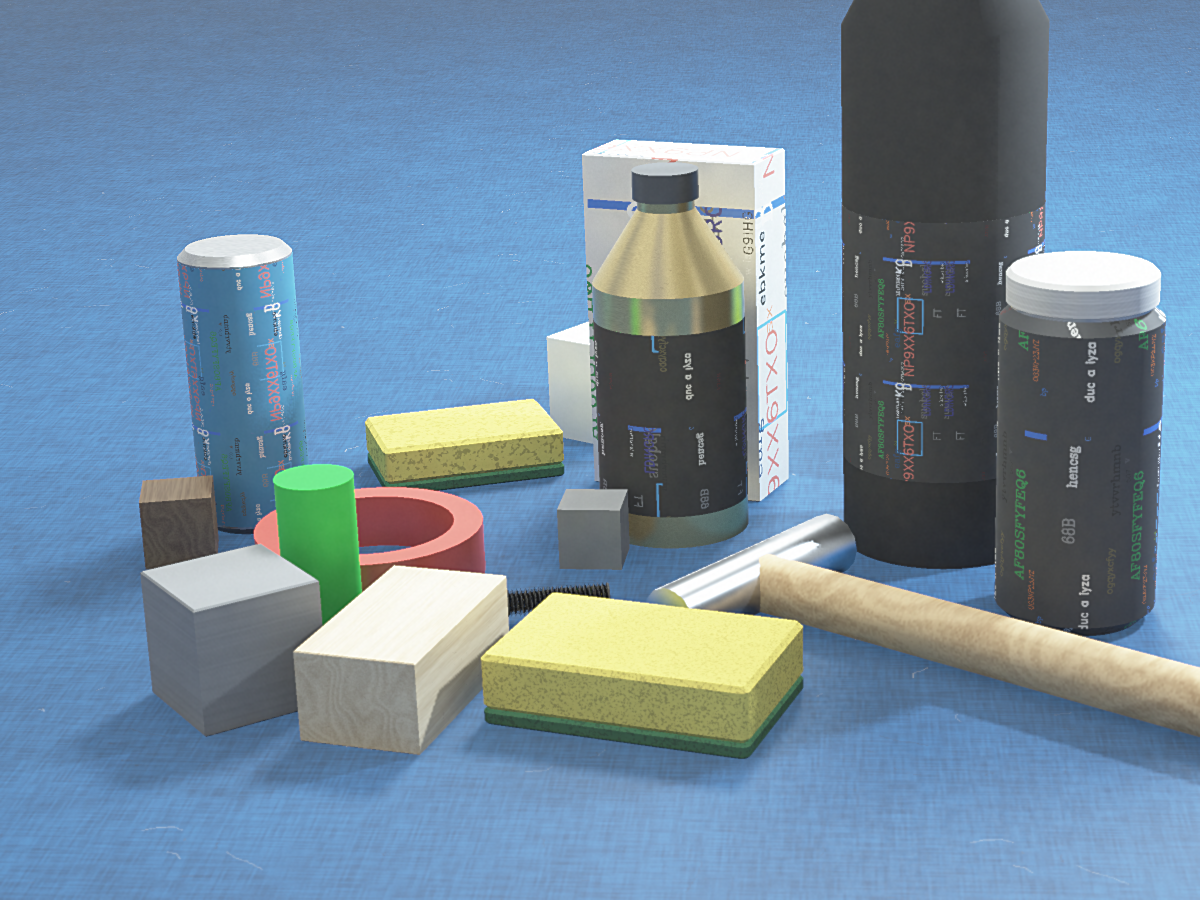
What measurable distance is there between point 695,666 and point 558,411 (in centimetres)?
38.0

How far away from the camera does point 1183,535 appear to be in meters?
1.074

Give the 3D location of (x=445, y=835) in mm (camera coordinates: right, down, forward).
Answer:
(-53, 133, 821)

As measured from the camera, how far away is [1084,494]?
3.091 feet

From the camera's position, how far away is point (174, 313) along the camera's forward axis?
1.525 m

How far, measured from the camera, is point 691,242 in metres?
1.055

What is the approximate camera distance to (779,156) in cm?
111.2

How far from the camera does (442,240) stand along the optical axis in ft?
5.564

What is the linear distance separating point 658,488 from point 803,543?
8.8 centimetres

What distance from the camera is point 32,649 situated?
0.995m

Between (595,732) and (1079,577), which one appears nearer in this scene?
(595,732)

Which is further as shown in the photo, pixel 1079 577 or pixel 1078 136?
pixel 1078 136

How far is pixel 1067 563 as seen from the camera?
95.2 cm

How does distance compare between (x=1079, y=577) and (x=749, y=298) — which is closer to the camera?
(x=1079, y=577)

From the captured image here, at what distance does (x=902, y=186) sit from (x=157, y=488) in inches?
14.37

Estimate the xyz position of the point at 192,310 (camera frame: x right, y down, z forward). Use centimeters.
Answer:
(-18.7, -6.4, 109.1)

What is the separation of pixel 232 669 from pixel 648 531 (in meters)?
0.245
